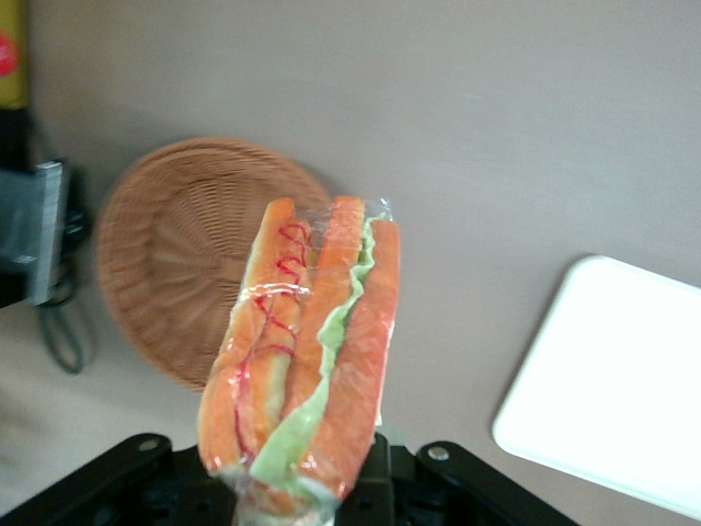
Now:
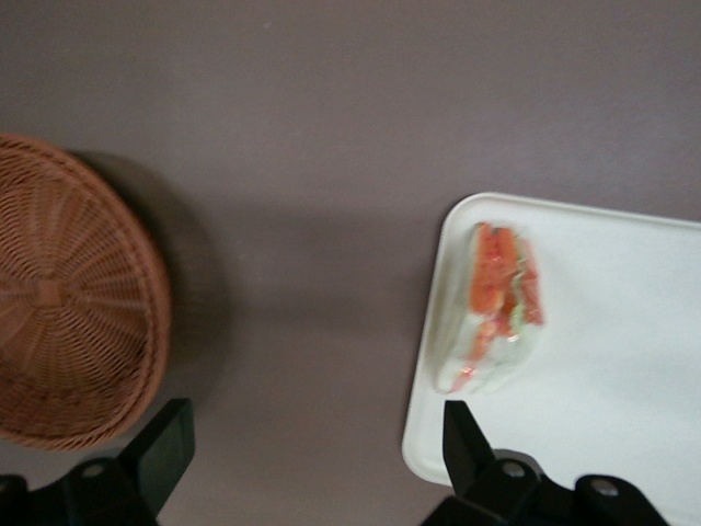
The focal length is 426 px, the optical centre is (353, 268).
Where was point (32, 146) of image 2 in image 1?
[278, 162]
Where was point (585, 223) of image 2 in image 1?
[664, 295]
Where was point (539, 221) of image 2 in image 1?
[633, 288]
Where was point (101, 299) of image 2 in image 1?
hidden
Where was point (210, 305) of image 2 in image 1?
hidden
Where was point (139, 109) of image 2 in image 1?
[348, 139]
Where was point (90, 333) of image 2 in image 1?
hidden
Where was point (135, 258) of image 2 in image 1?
hidden
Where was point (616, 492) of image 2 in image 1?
on the gripper
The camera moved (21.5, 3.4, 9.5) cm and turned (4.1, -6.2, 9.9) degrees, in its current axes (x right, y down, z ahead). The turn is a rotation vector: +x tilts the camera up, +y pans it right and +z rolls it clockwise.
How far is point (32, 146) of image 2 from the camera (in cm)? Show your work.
In image 1: (278, 162)
Lens distortion: small
With the camera's turn undone = (278, 162) rotated by (-4.1, 6.2, -9.9) degrees = (311, 205)
Parallax in x = 311 - 32 = 279 px
Pixels from centre = 311 - 353 = -42 px
Depth = (focal length × move right - pixels from centre × move ahead) / parallax = (426 × 21.5 - (-42) × 9.5) / 279 = (9159 - (-399)) / 279 = 9558 / 279 = 34.3 cm
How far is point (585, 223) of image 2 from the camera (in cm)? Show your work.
In image 1: (664, 295)
Lens distortion: small
With the camera's turn undone = (664, 295) rotated by (-4.1, 6.2, -9.9) degrees = (745, 266)
Parallax in x = 745 - 585 = 160 px
Pixels from centre = 745 - 353 = 392 px
Depth = (focal length × move right - pixels from centre × move ahead) / parallax = (426 × 21.5 - 392 × 9.5) / 160 = (9159 - 3724) / 160 = 5435 / 160 = 34.0 cm
